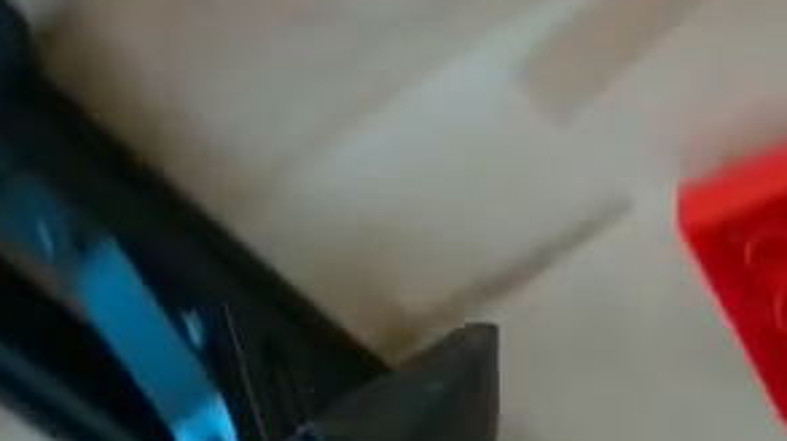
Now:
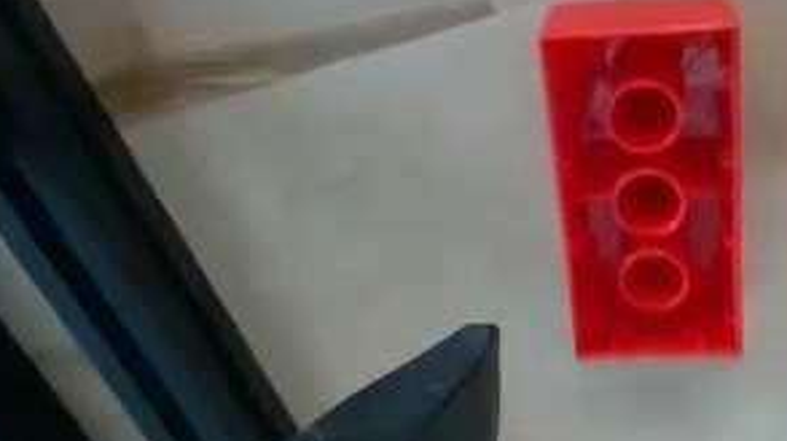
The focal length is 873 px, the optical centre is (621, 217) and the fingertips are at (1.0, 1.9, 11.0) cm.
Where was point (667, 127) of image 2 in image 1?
out of view
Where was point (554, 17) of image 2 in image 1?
[683, 202]
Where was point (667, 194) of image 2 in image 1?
out of view
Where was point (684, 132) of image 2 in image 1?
out of view
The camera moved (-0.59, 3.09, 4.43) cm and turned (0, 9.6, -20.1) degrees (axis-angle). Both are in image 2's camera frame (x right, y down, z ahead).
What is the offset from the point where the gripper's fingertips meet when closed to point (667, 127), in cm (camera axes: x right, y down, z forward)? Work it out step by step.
In image 1: out of view, so can't triangulate
Estimated depth ≈ 13.9 cm
Right of the camera = (x - centre x) · depth / focal length = (667 - 621) · 13.9 / 873 = 0.7 cm
Down from the camera = (y - centre y) · depth / focal length = (127 - 217) · 13.9 / 873 = -1.4 cm
From the fingertips = (right, down, depth) - fingertips = (0.7, -1.4, 13.9) - (1.0, 1.9, 11.0) = (-0.3, -3.3, 2.9) cm
If I closed now, would that point be between the fingertips? no
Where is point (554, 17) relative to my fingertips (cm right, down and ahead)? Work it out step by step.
In image 1: (683, 202)
Lens distortion: small
With the camera's turn undone = (683, 202) rotated by (0, -9.6, 20.1) degrees = (541, 199)
Shift in y = 199 - 17 = 182 px
Pixels from centre = 199 - 217 = -18 px
Depth = (focal length · move down - pixels from centre · move ahead) / shift = (873 · 3.09 - (-18) · 4.43) / 182 = (2697.57 - (-79.74)) / 182 = 2777.31 / 182 = 15.3 cm
Right of the camera = (x - centre x) · depth / focal length = (554 - 621) · 15.3 / 873 = -1.2 cm
Down from the camera = (y - centre y) · depth / focal length = (17 - 217) · 15.3 / 873 = -3.5 cm
From the fingertips = (right, down, depth) - fingertips = (-1.2, -3.5, 15.3) - (1.0, 1.9, 11.0) = (-2.2, -5.4, 4.3) cm
If I closed now, would that point be between the fingertips? no
